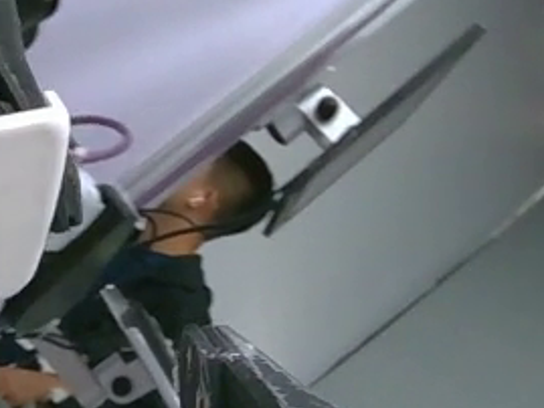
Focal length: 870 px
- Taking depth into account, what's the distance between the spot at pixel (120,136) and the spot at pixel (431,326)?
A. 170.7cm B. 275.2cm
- B
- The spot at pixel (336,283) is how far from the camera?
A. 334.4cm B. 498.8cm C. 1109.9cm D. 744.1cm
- A
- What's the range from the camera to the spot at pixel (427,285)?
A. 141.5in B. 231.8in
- A
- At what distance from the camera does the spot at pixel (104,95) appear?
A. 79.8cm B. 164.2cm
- A
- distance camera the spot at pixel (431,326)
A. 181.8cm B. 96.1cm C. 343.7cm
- C
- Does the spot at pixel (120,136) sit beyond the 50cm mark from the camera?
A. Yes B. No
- A
